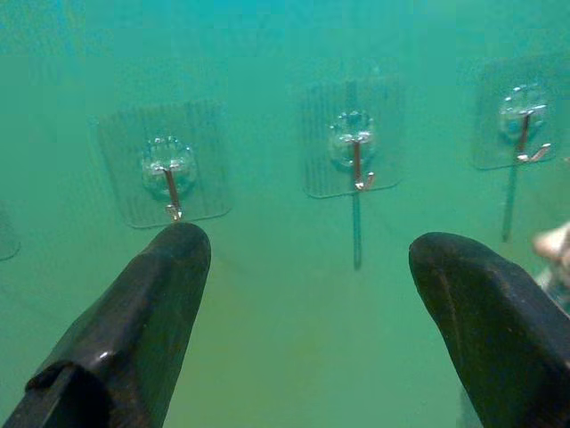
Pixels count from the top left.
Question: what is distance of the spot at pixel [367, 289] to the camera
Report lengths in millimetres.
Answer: Estimated at 212 mm.

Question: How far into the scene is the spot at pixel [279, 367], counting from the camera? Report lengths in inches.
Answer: Somewhere near 8.8 in.

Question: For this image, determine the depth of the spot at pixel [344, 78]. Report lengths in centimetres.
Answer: I'd say 16.4 cm.

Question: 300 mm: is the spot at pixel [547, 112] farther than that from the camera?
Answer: Nope.

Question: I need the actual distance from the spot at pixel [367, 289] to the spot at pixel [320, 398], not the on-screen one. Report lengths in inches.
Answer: About 3.3 in.

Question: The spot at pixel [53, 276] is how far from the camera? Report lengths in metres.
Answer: 0.174 m or so.

